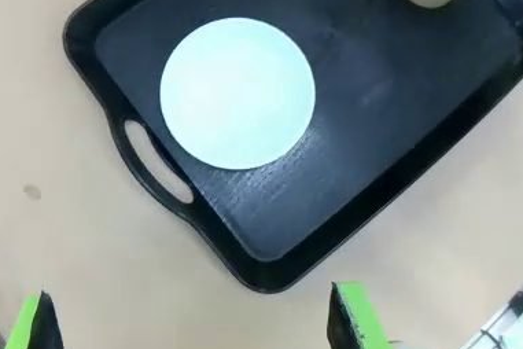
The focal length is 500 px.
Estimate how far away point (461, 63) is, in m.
0.432
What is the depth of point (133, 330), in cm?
40.1
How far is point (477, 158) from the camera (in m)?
0.430
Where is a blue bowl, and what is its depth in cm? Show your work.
Position in the image: (236, 91)
Endpoints: (159, 94), (315, 94)
Size in the image = 315 − 159 = 156 px
Physical size ≈ 11.5 cm
Distance from the camera = focal length × physical size / size in the image = 500 × 11.5 / 156 = 36.9 cm
